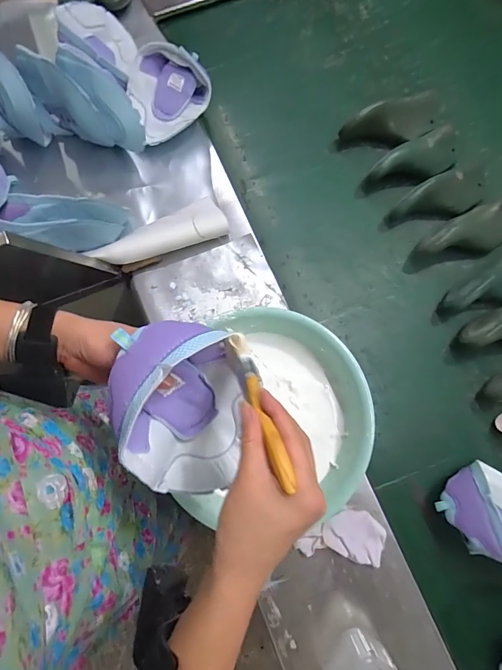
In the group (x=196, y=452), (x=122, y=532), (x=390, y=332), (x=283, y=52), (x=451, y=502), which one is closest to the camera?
(x=196, y=452)

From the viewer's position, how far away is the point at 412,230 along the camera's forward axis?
2.373 feet

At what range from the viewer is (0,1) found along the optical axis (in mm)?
758

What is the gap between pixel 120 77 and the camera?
695mm

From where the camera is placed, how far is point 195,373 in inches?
14.79

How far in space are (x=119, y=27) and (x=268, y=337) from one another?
0.744 meters

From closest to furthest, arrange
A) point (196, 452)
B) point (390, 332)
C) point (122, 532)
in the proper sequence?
point (196, 452) → point (122, 532) → point (390, 332)

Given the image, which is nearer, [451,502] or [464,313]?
[451,502]

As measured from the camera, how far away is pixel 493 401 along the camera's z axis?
628 mm

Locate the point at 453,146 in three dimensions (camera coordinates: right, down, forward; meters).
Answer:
(0.409, -0.380, 0.731)

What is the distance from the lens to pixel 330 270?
69.9cm

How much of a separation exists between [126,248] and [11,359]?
332mm

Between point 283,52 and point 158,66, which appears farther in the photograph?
point 283,52

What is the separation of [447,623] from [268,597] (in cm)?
30.4

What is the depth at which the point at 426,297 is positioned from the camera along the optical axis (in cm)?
69.4

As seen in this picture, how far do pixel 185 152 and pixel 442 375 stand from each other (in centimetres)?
65.5

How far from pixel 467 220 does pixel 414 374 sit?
0.297m

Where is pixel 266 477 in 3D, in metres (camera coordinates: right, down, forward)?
(0.011, 0.105, 0.267)

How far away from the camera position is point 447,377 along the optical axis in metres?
0.664

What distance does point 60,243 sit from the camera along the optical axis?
56.8cm

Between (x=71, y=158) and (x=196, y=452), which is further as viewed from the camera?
(x=71, y=158)

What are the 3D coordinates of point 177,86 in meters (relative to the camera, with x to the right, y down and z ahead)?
(-0.142, -0.481, 0.705)

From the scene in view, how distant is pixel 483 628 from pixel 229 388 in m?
0.601
